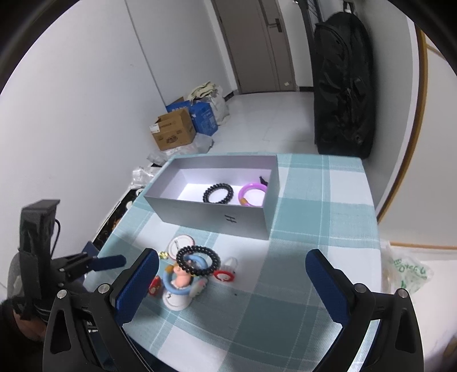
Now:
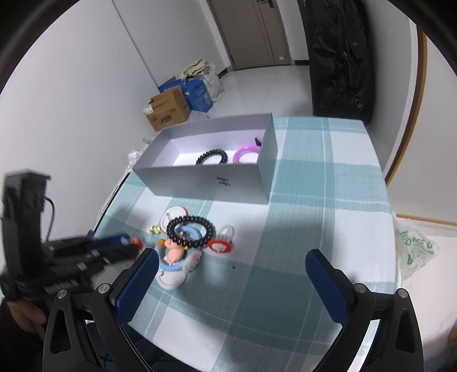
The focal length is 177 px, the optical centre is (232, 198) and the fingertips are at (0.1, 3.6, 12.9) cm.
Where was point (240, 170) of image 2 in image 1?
[246, 211]
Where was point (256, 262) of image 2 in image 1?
[256, 291]
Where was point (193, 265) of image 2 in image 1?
[199, 290]
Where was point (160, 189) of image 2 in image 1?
[168, 216]
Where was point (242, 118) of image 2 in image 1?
[249, 157]
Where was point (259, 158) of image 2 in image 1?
[264, 202]
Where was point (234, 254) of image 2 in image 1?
[236, 283]
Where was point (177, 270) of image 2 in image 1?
[183, 294]
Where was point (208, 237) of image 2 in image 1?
[214, 267]
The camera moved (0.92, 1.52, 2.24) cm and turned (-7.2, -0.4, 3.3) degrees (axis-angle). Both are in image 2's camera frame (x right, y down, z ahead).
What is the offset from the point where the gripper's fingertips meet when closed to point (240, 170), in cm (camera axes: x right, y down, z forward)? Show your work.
Same point in image 1: (246, 211)
Lens distortion: small
Without the rotation = (246, 211) rotated by (7.2, 0.4, -3.3) degrees = (247, 188)
Disparity in y = 188 − 170 = 18 px
Pixels from centre = 188 − 198 = -10 px
Depth = (focal length × move down − pixels from centre × move ahead) / disparity = (177 × 1.52 − (-10) × 2.24) / 18 = (269.04 − (-22.4)) / 18 = 291.44 / 18 = 16.2 cm
Right of the camera = (x − centre x) × depth / focal length = (240 − 232) × 16.2 / 177 = 0.7 cm
Down from the camera = (y − centre y) × depth / focal length = (170 − 198) × 16.2 / 177 = -2.6 cm
From the fingertips = (right, down, depth) − fingertips = (0.7, -2.6, 16.2) − (0.1, 3.6, 12.9) = (0.6, -6.2, 3.3) cm
Is that point where the fingertips would close? no
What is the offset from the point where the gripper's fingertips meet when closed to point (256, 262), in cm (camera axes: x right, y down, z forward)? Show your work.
Same point in image 1: (256, 291)
Lens distortion: too large to triangulate
Estimated depth ≈ 16.2 cm
Right of the camera ≈ 2.3 cm
Down from the camera ≈ 6.1 cm
From the fingertips = (right, down, depth) − fingertips = (2.3, 6.1, 16.2) − (0.1, 3.6, 12.9) = (2.2, 2.5, 3.3) cm
Is that point where the fingertips would close? no
